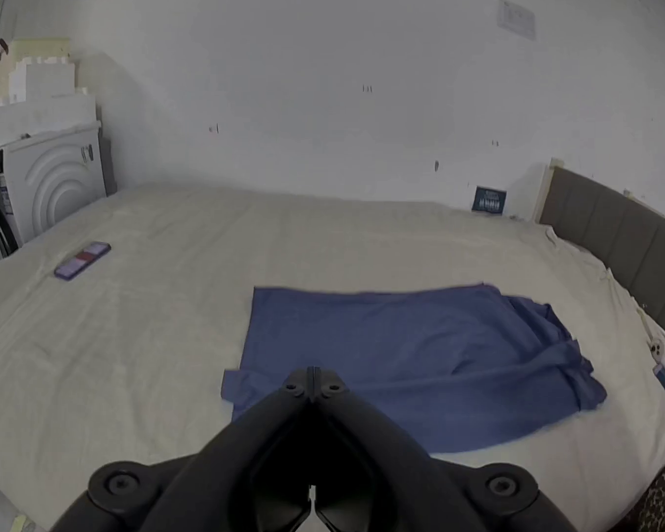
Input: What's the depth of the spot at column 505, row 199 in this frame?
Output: 118.4 cm
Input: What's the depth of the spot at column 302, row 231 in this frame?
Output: 77.9 cm
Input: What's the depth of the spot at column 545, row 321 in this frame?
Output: 47.0 cm
